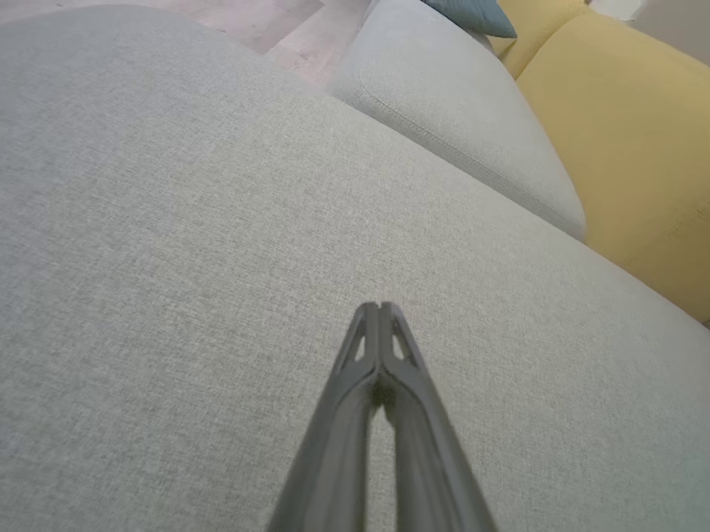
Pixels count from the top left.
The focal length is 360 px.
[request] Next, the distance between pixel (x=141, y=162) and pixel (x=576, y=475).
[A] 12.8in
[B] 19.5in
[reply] A
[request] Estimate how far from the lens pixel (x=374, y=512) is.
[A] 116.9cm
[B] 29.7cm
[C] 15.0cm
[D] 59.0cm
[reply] C
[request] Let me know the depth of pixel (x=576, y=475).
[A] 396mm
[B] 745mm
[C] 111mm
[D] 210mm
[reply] D
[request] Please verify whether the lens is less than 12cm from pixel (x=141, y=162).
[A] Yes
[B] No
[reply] B
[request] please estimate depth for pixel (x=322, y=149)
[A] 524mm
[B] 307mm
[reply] B
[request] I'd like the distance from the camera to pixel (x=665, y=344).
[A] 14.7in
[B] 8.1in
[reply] A
